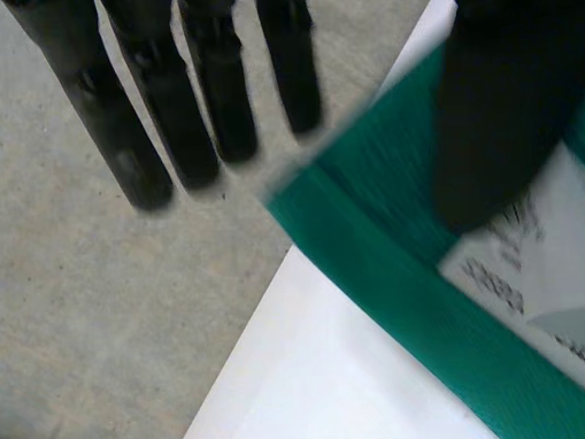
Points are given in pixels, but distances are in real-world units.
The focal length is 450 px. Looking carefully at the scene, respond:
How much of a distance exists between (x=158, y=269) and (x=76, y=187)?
128mm

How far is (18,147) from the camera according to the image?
1.570 ft

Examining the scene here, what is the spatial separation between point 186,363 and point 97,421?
0.122 metres

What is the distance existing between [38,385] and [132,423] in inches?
4.55

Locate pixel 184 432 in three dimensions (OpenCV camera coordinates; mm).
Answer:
(-131, 259, 539)

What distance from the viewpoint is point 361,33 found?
1.796 feet

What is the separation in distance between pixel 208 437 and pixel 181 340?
4.76 inches

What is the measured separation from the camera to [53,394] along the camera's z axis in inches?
19.91

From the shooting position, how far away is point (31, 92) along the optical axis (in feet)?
1.565

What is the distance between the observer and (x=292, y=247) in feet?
1.764

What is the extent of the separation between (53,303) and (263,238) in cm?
25.0

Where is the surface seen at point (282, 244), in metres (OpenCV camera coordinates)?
(-0.013, 0.030, 0.546)

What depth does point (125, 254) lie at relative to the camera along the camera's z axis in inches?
20.09

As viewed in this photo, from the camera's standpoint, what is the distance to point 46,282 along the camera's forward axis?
1.625 ft

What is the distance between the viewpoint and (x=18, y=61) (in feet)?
1.549

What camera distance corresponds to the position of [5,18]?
0.467 m

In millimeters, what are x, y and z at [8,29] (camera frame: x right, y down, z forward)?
(-301, -202, 468)

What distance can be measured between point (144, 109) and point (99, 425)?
0.371m
